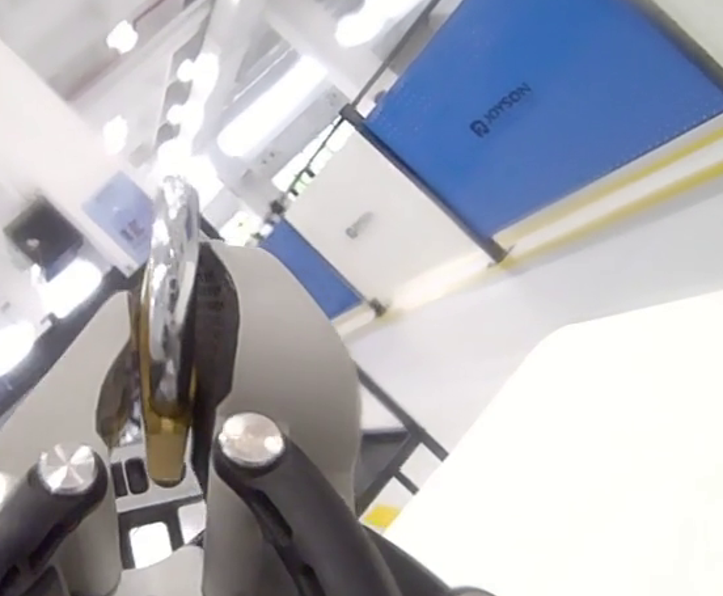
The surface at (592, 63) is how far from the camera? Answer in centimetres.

252.0 centimetres or so.

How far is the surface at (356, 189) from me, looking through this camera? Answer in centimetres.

381.4 centimetres or so.

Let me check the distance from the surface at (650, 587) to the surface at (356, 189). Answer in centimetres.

About 350.6 centimetres, straight-line.

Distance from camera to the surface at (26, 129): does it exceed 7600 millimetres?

No

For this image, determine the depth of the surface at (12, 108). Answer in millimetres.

I'd estimate 3101 millimetres.

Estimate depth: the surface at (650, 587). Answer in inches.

Roughly 16.0 inches.

